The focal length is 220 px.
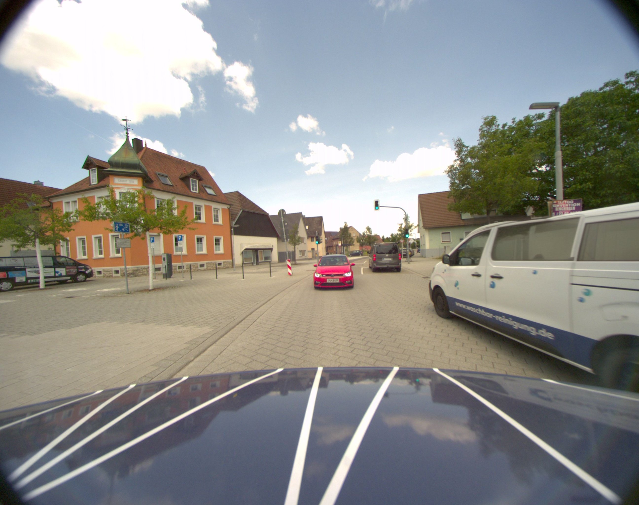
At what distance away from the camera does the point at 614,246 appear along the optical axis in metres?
2.01

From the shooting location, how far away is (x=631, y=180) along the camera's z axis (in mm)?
16993

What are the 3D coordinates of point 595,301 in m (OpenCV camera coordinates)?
(2.52, 0.43, 2.06)

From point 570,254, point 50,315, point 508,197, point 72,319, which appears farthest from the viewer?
point 508,197

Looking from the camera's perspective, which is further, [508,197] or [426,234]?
[426,234]

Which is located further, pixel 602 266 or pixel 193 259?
pixel 193 259

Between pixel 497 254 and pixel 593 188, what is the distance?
27067mm

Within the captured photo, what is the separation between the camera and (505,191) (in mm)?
7759

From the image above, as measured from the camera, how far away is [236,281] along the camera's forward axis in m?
13.6

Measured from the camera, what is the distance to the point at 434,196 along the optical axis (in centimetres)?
3424

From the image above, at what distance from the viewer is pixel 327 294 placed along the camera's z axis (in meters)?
8.86

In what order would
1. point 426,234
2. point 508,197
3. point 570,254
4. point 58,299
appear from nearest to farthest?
1. point 570,254
2. point 508,197
3. point 58,299
4. point 426,234

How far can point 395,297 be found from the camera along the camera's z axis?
7.85 metres

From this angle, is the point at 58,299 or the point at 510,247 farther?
the point at 58,299

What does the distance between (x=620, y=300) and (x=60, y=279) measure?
76.8 ft

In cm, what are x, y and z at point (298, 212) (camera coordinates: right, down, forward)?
(-428, -831, 4389)

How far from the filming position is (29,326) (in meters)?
5.94

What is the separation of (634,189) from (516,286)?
93.5ft

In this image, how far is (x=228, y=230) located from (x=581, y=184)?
34.0m

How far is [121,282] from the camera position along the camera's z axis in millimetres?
15662

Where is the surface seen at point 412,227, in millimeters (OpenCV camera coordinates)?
(9849, -2893, 24116)

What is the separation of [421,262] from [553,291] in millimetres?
22514

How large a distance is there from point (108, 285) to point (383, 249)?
57.9ft
